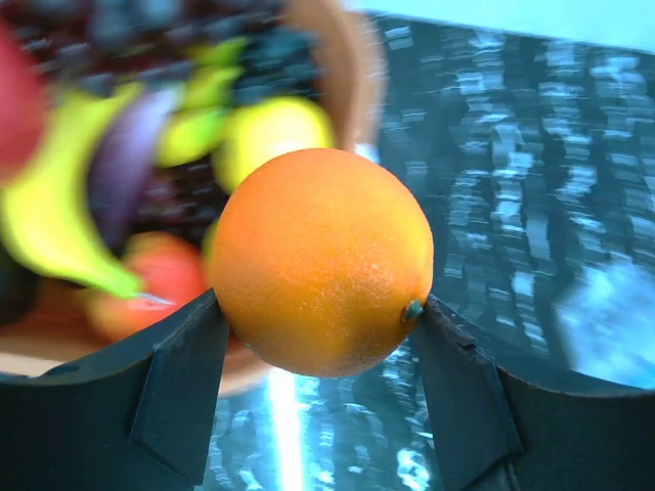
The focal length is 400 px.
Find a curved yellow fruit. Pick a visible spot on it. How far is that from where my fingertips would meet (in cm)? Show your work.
Where the fingertips would meet: pixel (323, 301), depth ≈ 14.9 cm
Curved yellow fruit: pixel (51, 235), depth ≈ 19.6 cm
Forward = object depth - fingertip depth = 19.6 - 14.9 = 4.7 cm
Right of the fingertips ≈ -13.6 cm
Down from the fingertips ≈ -2.6 cm
Distance = √(forward² + right² + down²) = √(4.7² + (-13.6)² + (-2.6)²) = 14.6 cm
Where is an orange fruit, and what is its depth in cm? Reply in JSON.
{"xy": [321, 261], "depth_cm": 10.9}
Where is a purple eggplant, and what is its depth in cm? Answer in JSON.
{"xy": [124, 159], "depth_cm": 24.5}
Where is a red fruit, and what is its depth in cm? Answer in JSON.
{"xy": [24, 97], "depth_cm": 16.8}
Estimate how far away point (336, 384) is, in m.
0.40
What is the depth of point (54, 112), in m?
0.20
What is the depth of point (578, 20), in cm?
54.9
